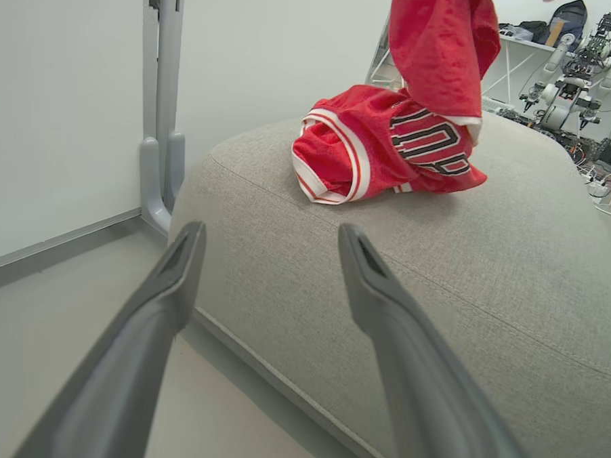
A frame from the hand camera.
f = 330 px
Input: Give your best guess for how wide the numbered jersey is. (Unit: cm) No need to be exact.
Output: About 11 centimetres.
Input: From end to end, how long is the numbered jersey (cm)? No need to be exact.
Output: About 17 centimetres.
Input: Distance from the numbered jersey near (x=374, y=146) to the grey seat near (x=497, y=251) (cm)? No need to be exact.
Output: About 16 centimetres.
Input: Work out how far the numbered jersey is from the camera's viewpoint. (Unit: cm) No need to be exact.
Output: About 34 centimetres.
